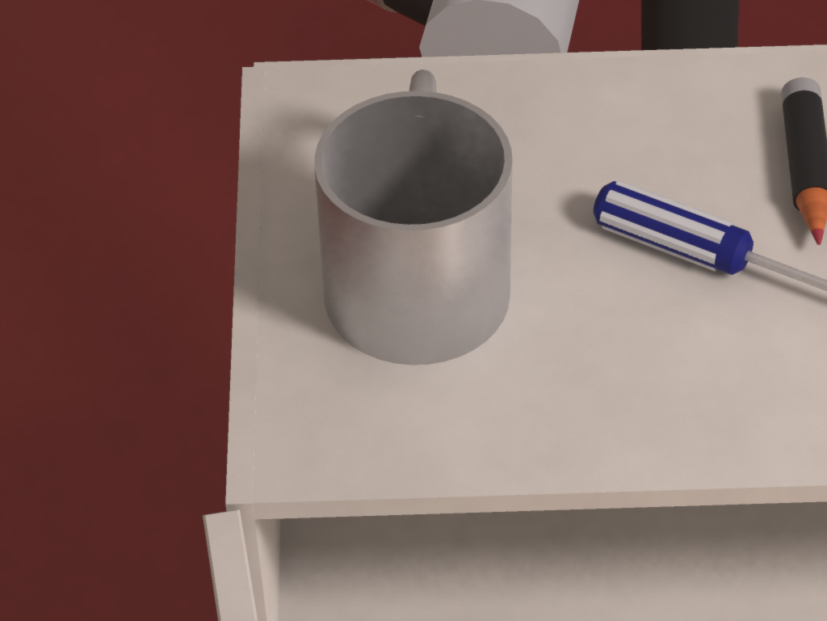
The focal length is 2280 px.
Query: Which of the two, pixel x=578, y=597 or the mug seen at x=416, y=267, is further from the camera?
Result: pixel x=578, y=597
Query: Which of the two, pixel x=599, y=21 or the marker seen at x=807, y=151, is further from the camera?
Result: pixel x=599, y=21
Query: Which of the two, pixel x=218, y=413 or the screwdriver seen at x=684, y=231, is further from the camera?
Result: pixel x=218, y=413
Query: Which of the two, pixel x=457, y=558 or pixel x=5, y=558, is further from the camera?
Result: pixel x=5, y=558
